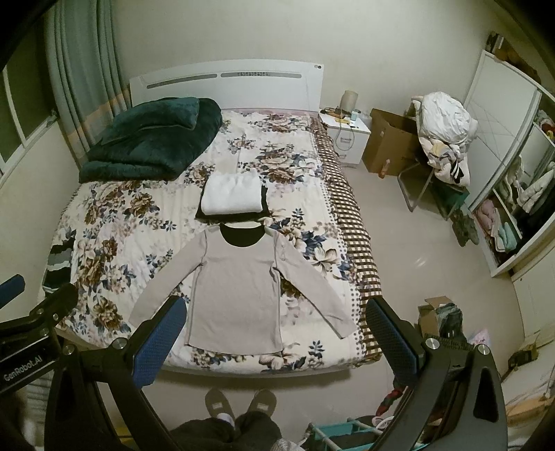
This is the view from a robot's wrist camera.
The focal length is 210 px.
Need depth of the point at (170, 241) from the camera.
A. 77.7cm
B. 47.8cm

A. 77.7cm

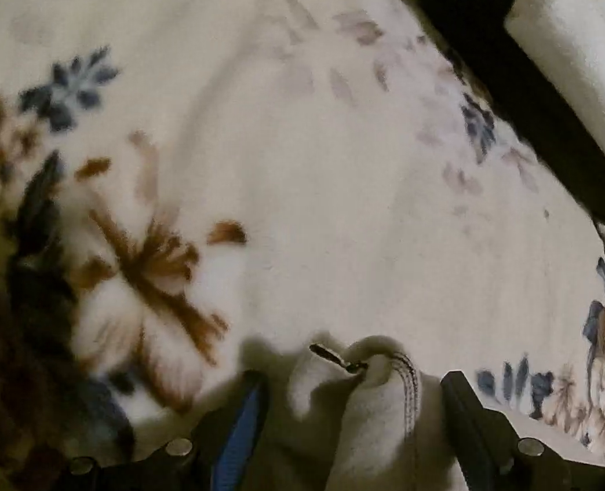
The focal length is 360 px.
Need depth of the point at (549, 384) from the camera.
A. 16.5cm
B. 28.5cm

A. 16.5cm

